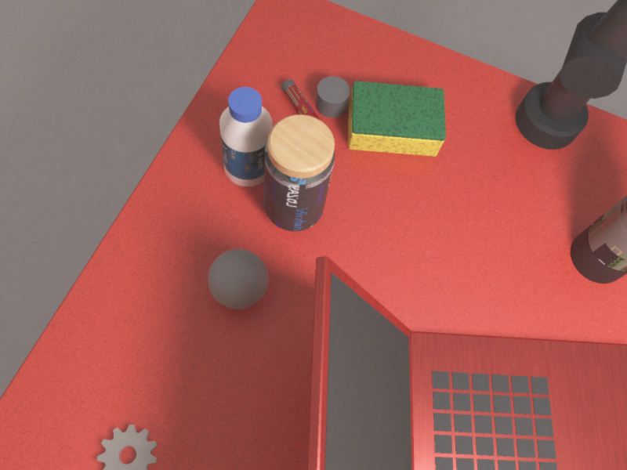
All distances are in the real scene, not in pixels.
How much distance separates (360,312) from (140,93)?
4.458ft

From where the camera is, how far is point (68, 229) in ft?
4.877

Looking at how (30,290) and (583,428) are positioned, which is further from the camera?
(30,290)

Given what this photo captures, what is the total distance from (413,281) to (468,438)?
0.517 ft

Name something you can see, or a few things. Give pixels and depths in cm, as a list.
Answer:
- ball (238, 279): 55.5 cm
- cylinder (332, 96): 67.4 cm
- jar (298, 171): 52.1 cm
- gear (125, 442): 53.8 cm

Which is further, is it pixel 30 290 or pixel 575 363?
pixel 30 290

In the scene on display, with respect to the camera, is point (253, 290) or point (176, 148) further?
point (176, 148)

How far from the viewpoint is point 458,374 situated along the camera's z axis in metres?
0.580

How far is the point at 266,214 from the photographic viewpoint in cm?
63.4

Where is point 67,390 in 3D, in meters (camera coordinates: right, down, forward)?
(-0.222, 0.141, 0.559)

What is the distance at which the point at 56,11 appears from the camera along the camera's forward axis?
173.8 cm

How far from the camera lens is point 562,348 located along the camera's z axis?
0.599 m

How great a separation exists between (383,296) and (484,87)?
0.963 ft

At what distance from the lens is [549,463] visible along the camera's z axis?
21.83 inches

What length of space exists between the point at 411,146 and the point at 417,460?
12.59 inches

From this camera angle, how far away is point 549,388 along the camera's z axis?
0.582 metres

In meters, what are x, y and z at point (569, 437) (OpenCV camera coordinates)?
(0.235, 0.186, 0.566)

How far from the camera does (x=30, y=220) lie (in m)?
1.487
